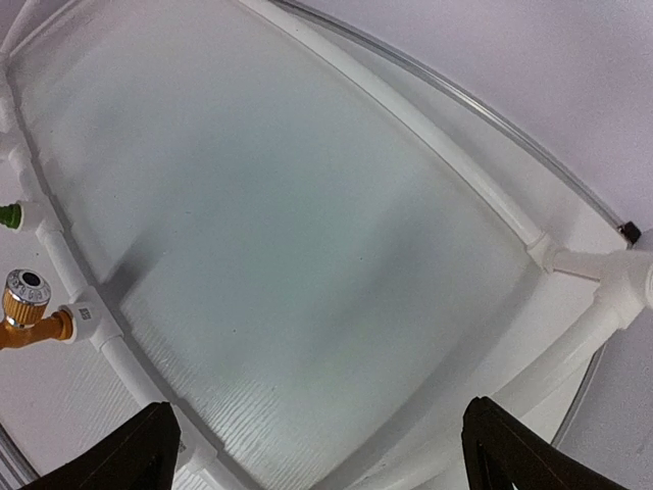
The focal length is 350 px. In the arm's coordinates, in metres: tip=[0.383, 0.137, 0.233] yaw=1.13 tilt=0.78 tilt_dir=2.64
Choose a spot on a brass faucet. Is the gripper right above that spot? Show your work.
Brass faucet: at (26, 298)
Where the gripper would land: (308, 378)
Error right in the image ≈ -0.208 m
Error up in the image ≈ 0.045 m
Image right, in the arm's axes = (cos(yaw), sin(yaw)) = (cos(1.13), sin(1.13)) = (0.427, 0.904)
Image up, in the arm's axes = (-sin(yaw), cos(yaw)) = (-0.904, 0.427)
Move = error right × image right + error up × image up = -0.208 × (0.427, 0.904) + 0.045 × (-0.904, 0.427) = (-0.129, -0.169) m
Target = tip + move = (0.383, 0.137) + (-0.129, -0.169) = (0.254, -0.032) m
Distance to move = √((-0.129)² + (-0.169)²) = 0.213 m
Lined up (within 0.02 m)? 0.213 ≥ 0.02, so no
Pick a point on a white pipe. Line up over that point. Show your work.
White pipe: at (368, 82)
Where the gripper would land: (308, 378)
Error right in the image ≈ 0.073 m
Error up in the image ≈ 0.337 m
Image right, in the arm's axes = (cos(yaw), sin(yaw)) = (cos(1.13), sin(1.13)) = (0.427, 0.904)
Image up, in the arm's axes = (-sin(yaw), cos(yaw)) = (-0.904, 0.427)
Move = error right × image right + error up × image up = 0.073 × (0.427, 0.904) + 0.337 × (-0.904, 0.427) = (-0.273, 0.210) m
Target = tip + move = (0.383, 0.137) + (-0.273, 0.210) = (0.110, 0.347) m
Distance to move = √((-0.273)² + 0.210²) = 0.344 m
Already lined up (within 0.02 m)? 0.344 ≥ 0.02, so no
